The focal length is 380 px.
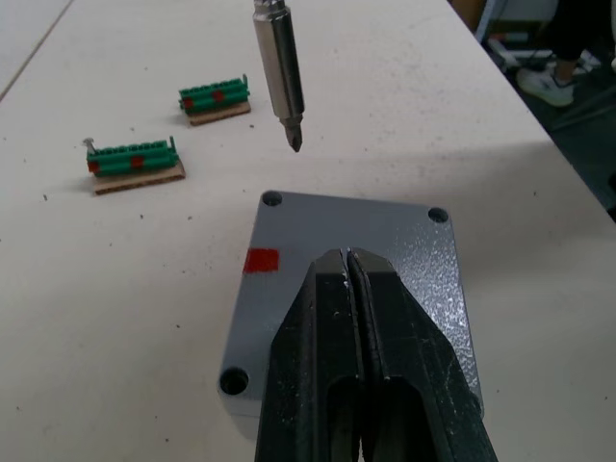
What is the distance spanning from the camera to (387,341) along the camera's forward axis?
0.204 ft

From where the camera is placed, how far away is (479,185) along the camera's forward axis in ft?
0.77

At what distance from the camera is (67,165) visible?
0.746 ft

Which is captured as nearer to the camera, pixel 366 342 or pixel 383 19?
pixel 366 342

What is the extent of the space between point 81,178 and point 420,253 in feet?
0.65

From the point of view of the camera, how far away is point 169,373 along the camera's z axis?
0.505ft

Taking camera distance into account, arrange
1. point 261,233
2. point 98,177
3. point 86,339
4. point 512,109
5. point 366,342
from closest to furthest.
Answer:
point 366,342
point 261,233
point 86,339
point 98,177
point 512,109

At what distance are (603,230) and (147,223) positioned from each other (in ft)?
0.84

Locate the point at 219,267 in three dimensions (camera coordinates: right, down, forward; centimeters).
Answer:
(-4.3, 1.8, 18.7)

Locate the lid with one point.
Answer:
(385,252)

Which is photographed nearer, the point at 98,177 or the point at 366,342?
the point at 366,342

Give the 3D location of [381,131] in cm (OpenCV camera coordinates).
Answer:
(5.2, -6.8, 26.4)

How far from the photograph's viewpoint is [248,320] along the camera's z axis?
110mm

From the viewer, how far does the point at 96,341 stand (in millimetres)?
162

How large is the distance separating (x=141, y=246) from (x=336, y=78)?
0.668 feet

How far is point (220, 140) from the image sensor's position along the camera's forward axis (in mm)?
248

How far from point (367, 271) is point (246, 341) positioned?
0.05 meters

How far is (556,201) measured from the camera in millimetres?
229
